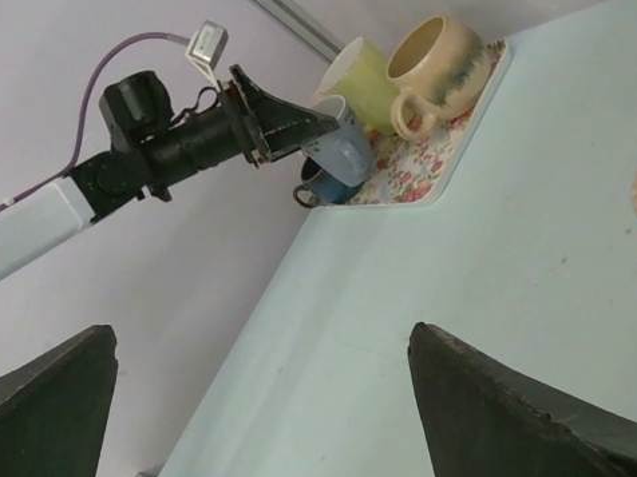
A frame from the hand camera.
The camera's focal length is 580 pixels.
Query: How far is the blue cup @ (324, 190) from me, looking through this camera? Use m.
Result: Around 0.765 metres.
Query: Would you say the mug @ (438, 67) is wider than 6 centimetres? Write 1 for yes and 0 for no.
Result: 1
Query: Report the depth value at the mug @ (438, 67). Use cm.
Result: It's 58.4 centimetres away.
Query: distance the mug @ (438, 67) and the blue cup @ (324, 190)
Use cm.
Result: Best guess: 22.9 centimetres.
